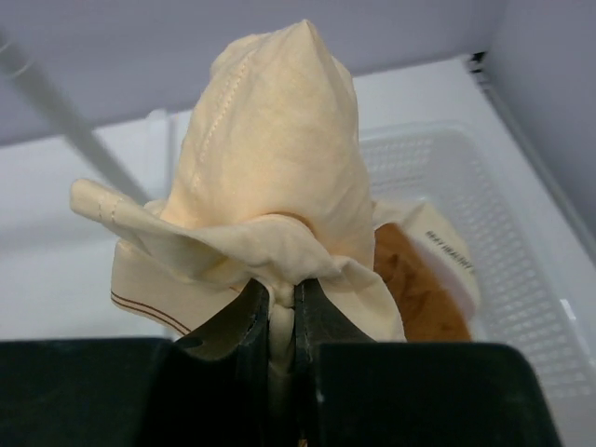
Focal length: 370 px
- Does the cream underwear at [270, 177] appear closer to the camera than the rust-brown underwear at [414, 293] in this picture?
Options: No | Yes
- Yes
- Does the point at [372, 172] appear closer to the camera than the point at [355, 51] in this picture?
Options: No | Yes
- Yes
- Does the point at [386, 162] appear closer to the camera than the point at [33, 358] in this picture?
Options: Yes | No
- No
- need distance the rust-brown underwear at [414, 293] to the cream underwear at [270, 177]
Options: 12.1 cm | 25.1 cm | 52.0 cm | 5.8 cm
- 25.1 cm
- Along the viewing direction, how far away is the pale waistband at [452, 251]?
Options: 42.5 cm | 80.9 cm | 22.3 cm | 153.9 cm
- 42.5 cm
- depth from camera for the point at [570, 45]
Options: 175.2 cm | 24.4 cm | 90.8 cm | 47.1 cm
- 47.1 cm
